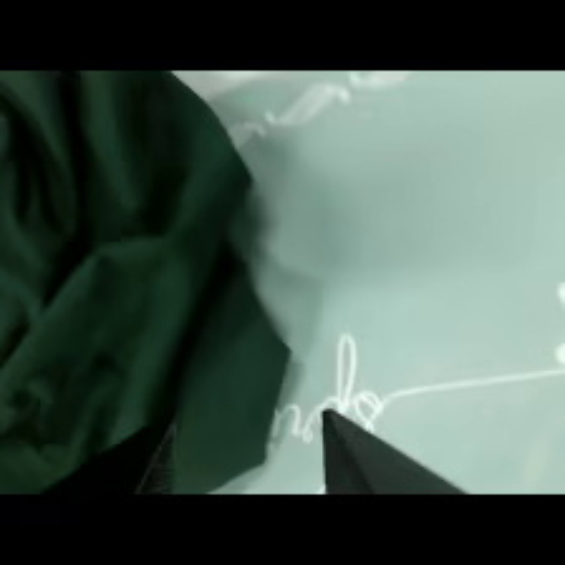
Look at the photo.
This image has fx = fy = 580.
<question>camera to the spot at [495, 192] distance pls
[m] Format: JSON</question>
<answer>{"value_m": 0.196}</answer>
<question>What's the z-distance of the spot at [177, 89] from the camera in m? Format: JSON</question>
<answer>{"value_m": 0.243}</answer>
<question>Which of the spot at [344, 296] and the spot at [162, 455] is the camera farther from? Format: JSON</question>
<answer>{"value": "spot at [344, 296]"}</answer>
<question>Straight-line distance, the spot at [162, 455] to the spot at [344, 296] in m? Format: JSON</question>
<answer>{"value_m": 0.102}</answer>
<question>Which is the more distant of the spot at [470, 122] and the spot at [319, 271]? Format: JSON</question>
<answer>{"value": "spot at [319, 271]"}</answer>
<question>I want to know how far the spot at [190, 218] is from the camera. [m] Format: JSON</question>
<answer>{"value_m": 0.249}</answer>
